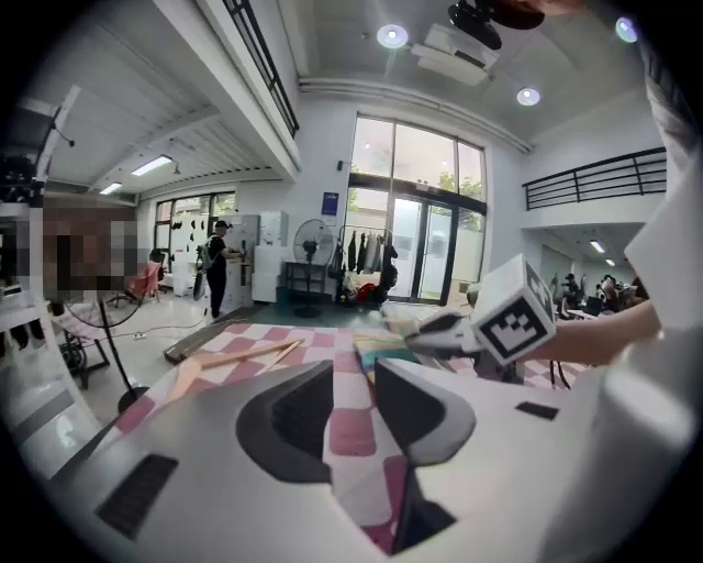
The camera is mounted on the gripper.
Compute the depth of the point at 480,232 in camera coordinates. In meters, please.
Its depth is about 3.57 m.
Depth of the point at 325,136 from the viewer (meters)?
Maybe 2.82 m.
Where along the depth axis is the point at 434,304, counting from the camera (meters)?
3.69 m, roughly.
